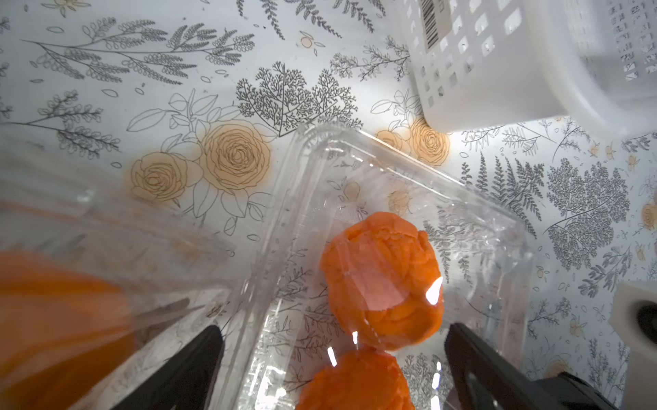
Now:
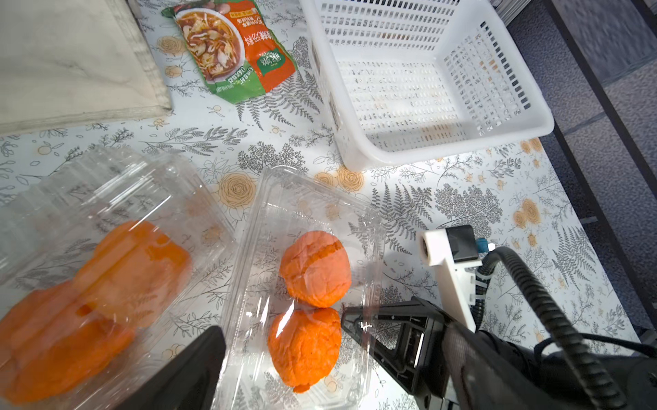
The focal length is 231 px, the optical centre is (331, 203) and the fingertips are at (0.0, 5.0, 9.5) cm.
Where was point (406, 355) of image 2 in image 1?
out of view
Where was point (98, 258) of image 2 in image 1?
out of view
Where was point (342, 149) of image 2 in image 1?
[427, 91]
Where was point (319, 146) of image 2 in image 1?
[382, 80]
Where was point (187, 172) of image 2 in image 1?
[131, 115]
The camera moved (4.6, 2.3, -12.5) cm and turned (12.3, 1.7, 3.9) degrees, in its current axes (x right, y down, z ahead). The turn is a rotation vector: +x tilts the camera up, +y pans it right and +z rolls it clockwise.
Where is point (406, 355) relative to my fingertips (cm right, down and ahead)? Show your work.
Match in image 1: out of view, so can't triangulate
Estimated depth ≈ 20.0 cm
Right of the camera ≈ 6.4 cm
Down from the camera ≈ 12.4 cm
Offset = (right, down, depth) - fingertips = (6.4, 12.4, 20.0) - (0.0, 5.0, 9.5) = (6.4, 7.4, 10.5) cm
Between the fingers? no
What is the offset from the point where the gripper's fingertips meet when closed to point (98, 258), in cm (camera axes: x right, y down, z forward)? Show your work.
Match in image 1: out of view, so can't triangulate
Estimated depth ≈ 16.3 cm
Right of the camera ≈ -16.5 cm
Down from the camera ≈ 3.7 cm
Offset = (right, down, depth) - fingertips = (-16.5, 3.7, 16.3) - (0.0, 5.0, 9.5) = (-16.5, -1.3, 6.8) cm
Between the fingers? no
